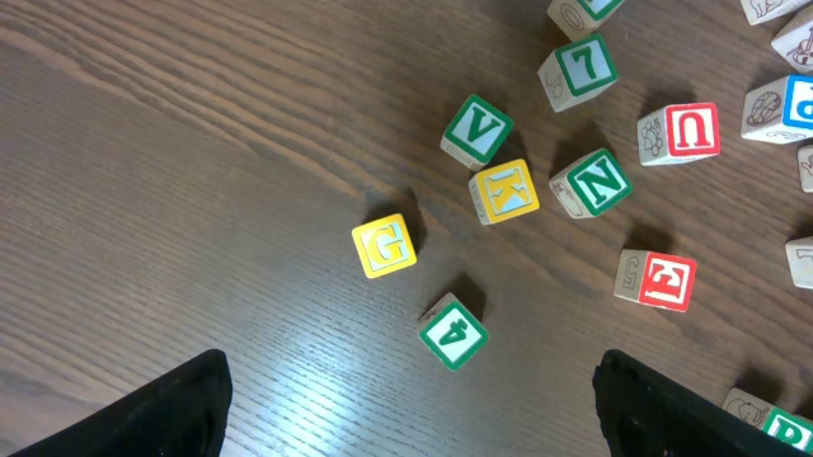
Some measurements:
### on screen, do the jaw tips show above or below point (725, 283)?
Below

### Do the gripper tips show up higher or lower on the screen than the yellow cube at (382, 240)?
Lower

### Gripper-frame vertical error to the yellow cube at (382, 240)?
36 mm down

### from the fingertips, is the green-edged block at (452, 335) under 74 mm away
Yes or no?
No

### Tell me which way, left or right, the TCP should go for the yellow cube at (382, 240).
Left

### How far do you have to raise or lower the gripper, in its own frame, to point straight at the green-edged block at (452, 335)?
84 mm down

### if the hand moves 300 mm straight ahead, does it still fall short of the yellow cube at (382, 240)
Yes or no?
No

